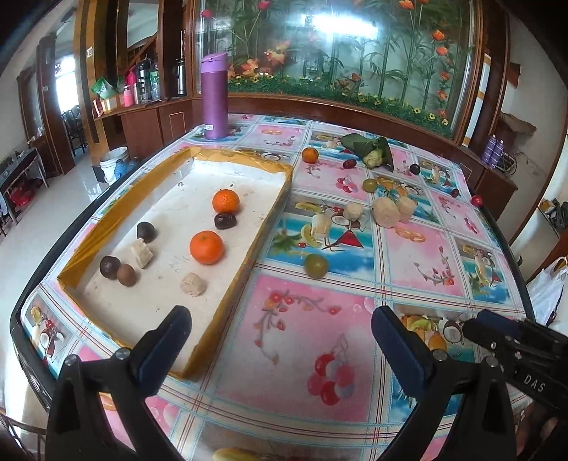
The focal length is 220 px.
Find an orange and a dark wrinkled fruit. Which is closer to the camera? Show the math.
Orange: at (206, 245), depth ≈ 20.4 cm
Dark wrinkled fruit: at (223, 220), depth ≈ 24.9 cm
Comparison: 20.4 < 24.9
Closer: orange
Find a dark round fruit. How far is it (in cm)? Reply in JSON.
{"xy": [109, 265], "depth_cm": 18.2}
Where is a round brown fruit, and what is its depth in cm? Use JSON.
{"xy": [127, 274], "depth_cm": 18.1}
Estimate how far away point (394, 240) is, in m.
0.266
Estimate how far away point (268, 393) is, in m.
0.139
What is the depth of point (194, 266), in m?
0.216
